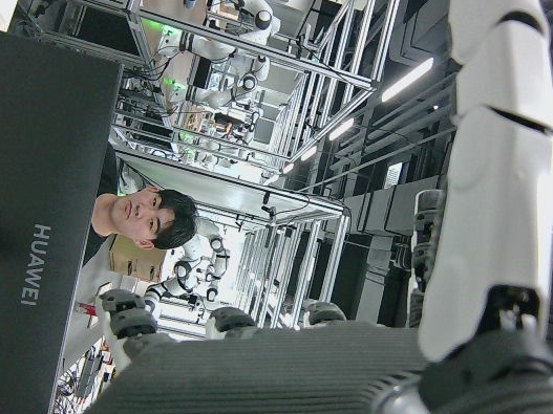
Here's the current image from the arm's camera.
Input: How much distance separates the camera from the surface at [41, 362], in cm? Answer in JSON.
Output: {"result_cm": 64.4}
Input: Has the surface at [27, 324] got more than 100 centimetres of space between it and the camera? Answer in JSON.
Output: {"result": false}
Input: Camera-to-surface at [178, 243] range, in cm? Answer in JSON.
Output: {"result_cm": 162.3}
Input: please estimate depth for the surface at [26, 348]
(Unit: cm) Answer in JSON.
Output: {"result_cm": 63.9}
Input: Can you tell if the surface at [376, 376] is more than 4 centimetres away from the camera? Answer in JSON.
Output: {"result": true}
